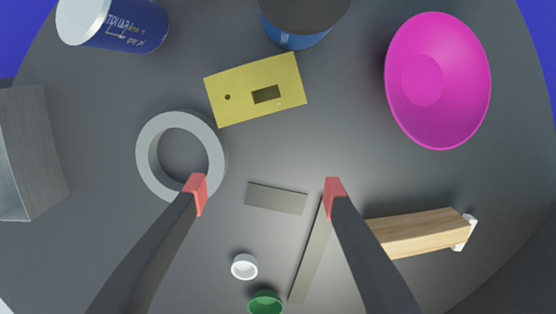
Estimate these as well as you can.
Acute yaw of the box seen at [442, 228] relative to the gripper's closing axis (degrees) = 5
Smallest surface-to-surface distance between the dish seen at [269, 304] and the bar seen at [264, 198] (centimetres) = 13.5
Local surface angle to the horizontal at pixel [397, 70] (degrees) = 38
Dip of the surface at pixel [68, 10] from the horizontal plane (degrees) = 0
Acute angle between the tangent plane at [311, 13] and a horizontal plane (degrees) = 57
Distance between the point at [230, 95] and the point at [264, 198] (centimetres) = 13.7
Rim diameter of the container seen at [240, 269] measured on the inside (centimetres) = 3.1
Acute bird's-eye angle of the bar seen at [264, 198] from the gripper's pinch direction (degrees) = 11
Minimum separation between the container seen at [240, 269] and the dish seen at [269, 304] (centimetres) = 3.4
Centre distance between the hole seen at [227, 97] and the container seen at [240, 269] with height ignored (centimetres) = 22.8
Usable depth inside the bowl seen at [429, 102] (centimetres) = 4.7
